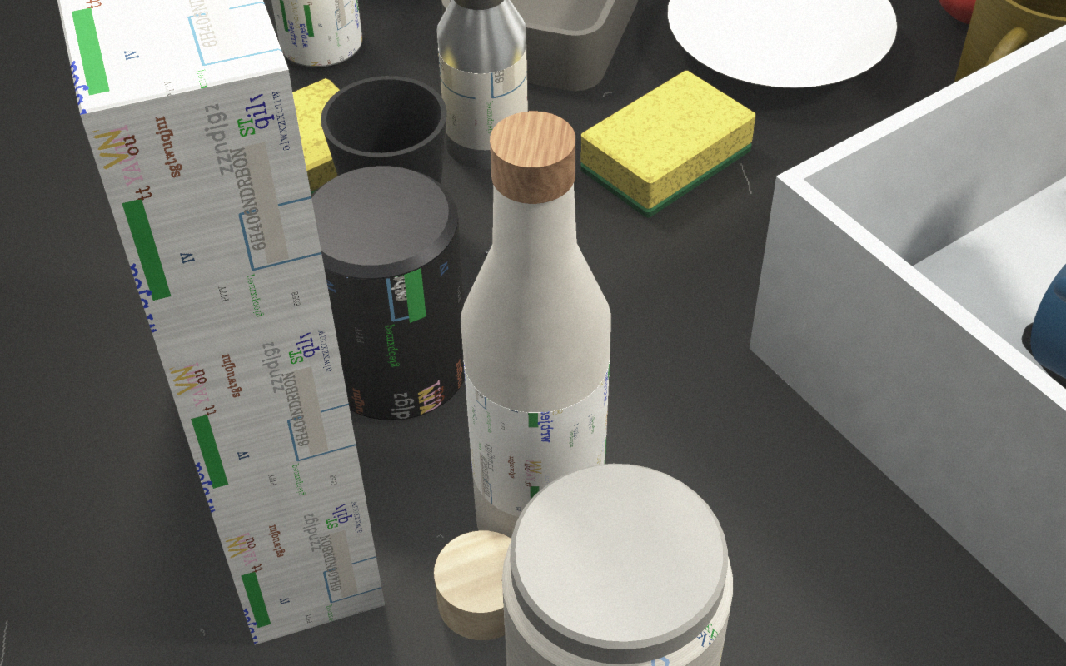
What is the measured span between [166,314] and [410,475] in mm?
239

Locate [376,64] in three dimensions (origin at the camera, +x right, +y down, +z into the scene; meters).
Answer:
(-0.100, -0.172, 0.887)

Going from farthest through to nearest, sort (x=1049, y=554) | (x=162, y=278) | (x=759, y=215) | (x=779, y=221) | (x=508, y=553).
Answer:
(x=759, y=215), (x=779, y=221), (x=1049, y=554), (x=508, y=553), (x=162, y=278)

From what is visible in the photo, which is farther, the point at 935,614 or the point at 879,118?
the point at 879,118

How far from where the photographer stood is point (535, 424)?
556 mm

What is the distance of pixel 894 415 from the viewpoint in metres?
0.640

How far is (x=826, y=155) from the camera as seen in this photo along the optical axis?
64.3 centimetres

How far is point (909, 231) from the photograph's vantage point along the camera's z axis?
28.69 inches

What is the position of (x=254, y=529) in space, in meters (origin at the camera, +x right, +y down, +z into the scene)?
(-0.111, 0.078, 0.551)

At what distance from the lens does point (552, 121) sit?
48.9 centimetres

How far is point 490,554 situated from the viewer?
2.013 ft

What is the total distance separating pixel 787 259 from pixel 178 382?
1.004 feet

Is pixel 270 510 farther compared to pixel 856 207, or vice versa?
pixel 856 207

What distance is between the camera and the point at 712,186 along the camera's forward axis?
31.75 inches

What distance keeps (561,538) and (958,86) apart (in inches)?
12.48

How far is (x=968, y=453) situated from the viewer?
0.605 m

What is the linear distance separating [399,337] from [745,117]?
0.274 meters
